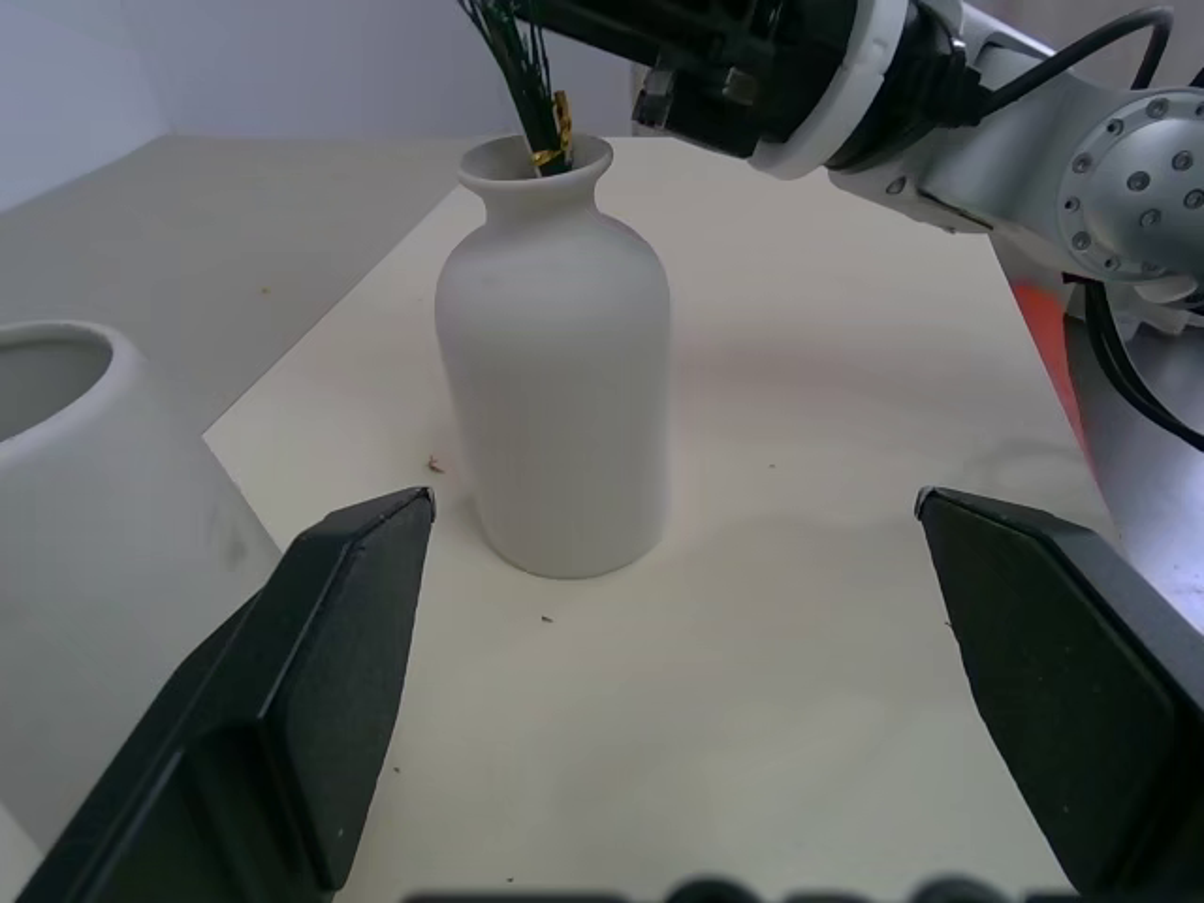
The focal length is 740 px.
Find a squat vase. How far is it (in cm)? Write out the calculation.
Location: (555, 396)
Opposite edges: (441, 356), (668, 356)
Apparent size = 668 - 441 = 227 px
True size: about 7.3 cm
Depth = focal length * true size / apparent size = 740 * 7.3 / 227 = 23.8 cm
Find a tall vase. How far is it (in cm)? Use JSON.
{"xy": [85, 548], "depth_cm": 12.5}
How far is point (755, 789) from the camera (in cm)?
20.1
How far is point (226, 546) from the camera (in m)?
0.151
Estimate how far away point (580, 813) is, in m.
0.199
